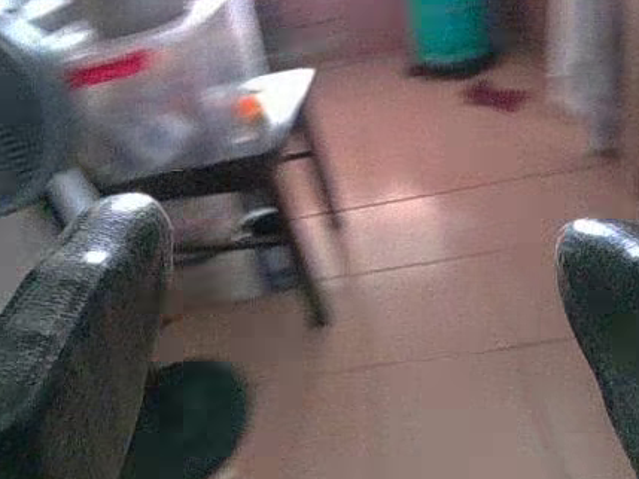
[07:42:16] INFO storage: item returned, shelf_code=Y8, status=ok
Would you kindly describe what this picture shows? A blurry view between two black padded gripper fingers shows a tiled floor, a dark-legged table holding a clear plastic bin, and a teal object in the background.
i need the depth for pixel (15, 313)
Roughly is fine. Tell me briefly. Looks like 7cm.
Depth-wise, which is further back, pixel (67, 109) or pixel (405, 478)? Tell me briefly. Pixel (405, 478).
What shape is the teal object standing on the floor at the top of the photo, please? Roughly cylindrical
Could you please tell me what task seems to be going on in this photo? The open gripper seems to be moving through a room with nothing held, but no specific task is clear.
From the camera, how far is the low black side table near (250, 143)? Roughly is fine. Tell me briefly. 107cm, roughly.
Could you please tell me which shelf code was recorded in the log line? Y8
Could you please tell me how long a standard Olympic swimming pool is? A standard Olympic swimming pool is 50 metres long.
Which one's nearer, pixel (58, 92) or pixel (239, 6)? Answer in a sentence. Pretty sure it's pixel (58, 92).
